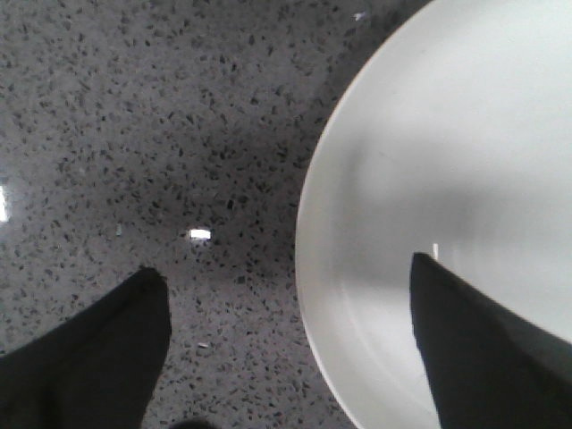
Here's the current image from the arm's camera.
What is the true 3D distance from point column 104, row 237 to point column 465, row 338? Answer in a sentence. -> The distance separating point column 104, row 237 and point column 465, row 338 is roughly 12.9 centimetres.
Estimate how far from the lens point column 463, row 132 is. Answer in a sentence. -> The range from the camera to point column 463, row 132 is 14.7 centimetres.
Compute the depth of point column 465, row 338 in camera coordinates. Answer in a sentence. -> The camera sees point column 465, row 338 at a depth of 8.9 centimetres.
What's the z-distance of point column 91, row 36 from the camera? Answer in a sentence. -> The z-distance from the camera to point column 91, row 36 is 15.3 centimetres.
